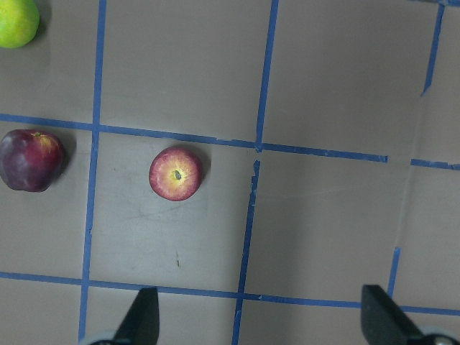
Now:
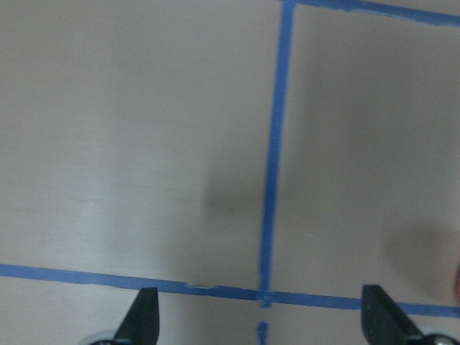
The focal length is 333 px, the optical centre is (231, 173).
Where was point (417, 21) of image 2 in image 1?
out of view
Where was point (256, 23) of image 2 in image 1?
out of view
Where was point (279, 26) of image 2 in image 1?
out of view
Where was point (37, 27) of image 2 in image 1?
out of view
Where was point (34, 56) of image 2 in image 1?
out of view
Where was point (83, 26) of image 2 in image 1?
out of view
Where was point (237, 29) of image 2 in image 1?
out of view
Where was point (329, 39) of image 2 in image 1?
out of view
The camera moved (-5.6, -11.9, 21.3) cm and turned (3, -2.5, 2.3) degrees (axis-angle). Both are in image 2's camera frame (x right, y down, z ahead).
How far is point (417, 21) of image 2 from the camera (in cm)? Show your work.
Match in image 1: out of view, so can't triangulate
Depth ≈ 27.0 cm
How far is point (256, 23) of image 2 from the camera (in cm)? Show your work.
Match in image 1: out of view, so can't triangulate
Depth ≈ 26.9 cm
